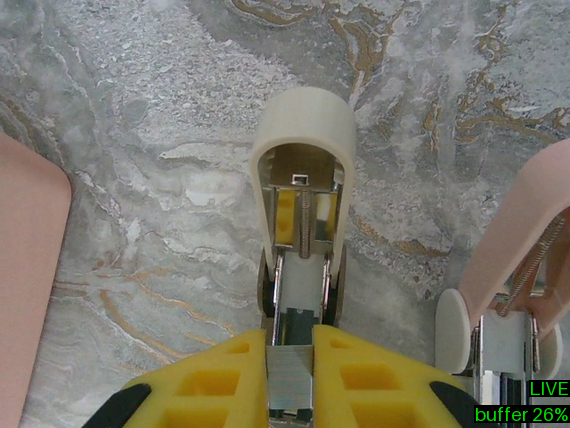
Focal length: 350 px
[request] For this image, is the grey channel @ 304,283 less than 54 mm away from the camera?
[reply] no
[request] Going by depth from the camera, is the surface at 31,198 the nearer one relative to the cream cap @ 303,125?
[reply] no
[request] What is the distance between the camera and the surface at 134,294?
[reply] 138 mm
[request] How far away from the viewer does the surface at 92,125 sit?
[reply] 152 mm
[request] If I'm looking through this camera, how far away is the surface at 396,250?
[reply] 130 mm
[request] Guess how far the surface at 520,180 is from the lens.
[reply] 78 mm
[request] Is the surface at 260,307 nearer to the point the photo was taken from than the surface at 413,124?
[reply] yes
